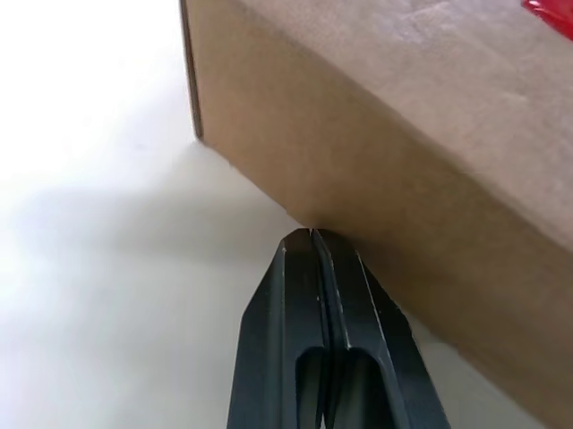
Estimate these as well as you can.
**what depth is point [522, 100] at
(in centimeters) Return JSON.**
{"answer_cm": 6.2}

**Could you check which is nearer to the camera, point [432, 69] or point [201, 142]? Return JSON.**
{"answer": "point [432, 69]"}

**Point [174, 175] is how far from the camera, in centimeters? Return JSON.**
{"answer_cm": 11.0}

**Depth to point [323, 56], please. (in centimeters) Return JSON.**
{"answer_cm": 6.0}

